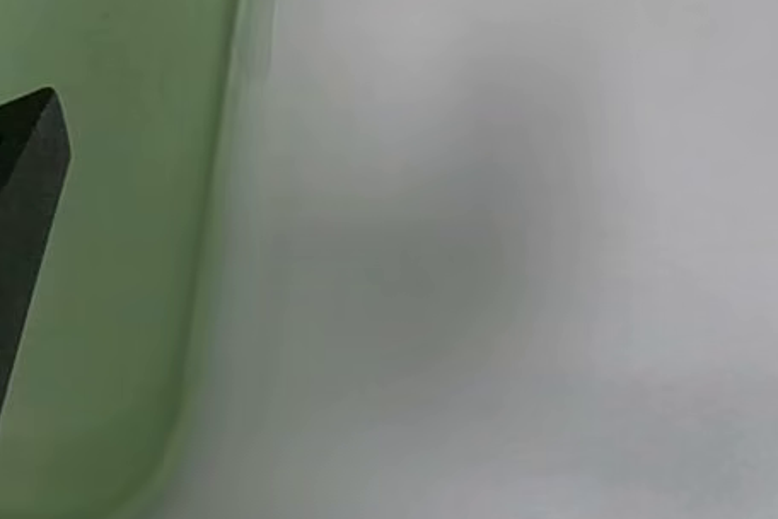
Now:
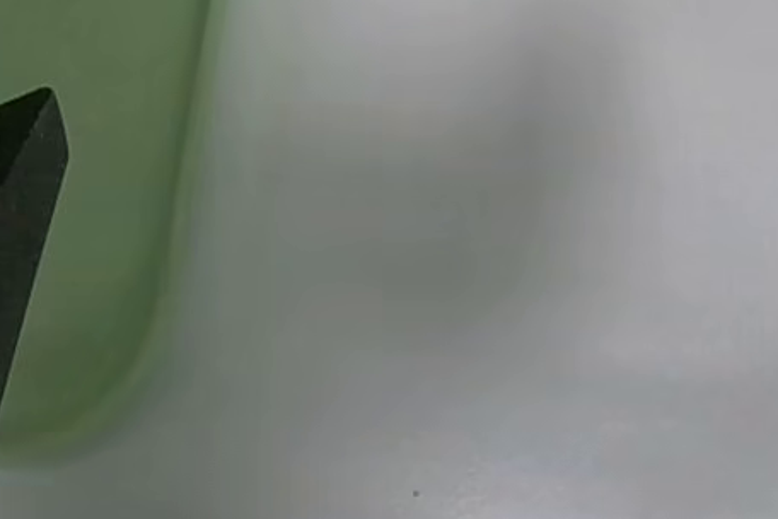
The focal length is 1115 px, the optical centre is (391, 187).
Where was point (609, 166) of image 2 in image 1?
[579, 264]
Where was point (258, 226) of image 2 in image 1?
[267, 330]
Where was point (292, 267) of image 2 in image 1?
[298, 366]
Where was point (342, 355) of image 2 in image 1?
[344, 444]
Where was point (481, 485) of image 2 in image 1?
out of view
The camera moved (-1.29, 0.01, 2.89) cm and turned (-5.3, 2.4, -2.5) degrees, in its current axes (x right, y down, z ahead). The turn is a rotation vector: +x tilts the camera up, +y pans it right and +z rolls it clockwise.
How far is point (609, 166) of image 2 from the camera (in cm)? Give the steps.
In image 1: (579, 264)
Lens distortion: small
Corrected for the turn = (579, 264) rotated by (5.3, -2.4, 2.5) degrees = (530, 168)
Shift in x = 530 - 609 = -79 px
Pixels from centre = 530 - 391 = 139 px
Depth = (focal length * move right - pixels from centre * move ahead) / shift = (1115 * (-1.29) - 139 * 2.89) / (-79) = (-1438.35 - 401.71) / (-79) = -1840.06 / (-79) = 23.3 cm
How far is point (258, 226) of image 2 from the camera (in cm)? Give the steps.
In image 1: (267, 330)
Lens distortion: small
Corrected for the turn = (267, 330) rotated by (5.3, -2.4, 2.5) degrees = (217, 220)
Shift in x = 217 - 258 = -41 px
Pixels from centre = 217 - 391 = -174 px
Depth = (focal length * move right - pixels from centre * move ahead) / shift = (1115 * (-1.29) - (-174) * 2.89) / (-41) = (-1438.35 - (-502.86)) / (-41) = -935.49 / (-41) = 22.8 cm
